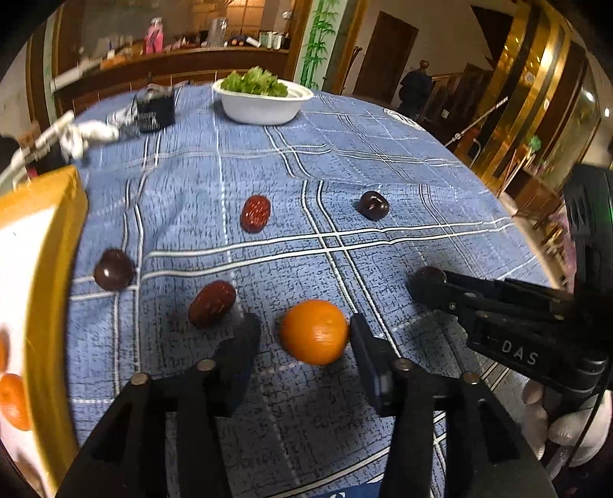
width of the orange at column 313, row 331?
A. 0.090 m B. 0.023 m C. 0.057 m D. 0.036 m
D. 0.036 m
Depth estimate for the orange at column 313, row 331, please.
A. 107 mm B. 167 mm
A. 107 mm
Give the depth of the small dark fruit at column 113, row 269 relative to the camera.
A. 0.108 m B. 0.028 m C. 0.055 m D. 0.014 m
A. 0.108 m
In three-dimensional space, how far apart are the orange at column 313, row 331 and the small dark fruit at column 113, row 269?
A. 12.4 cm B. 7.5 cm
A. 12.4 cm
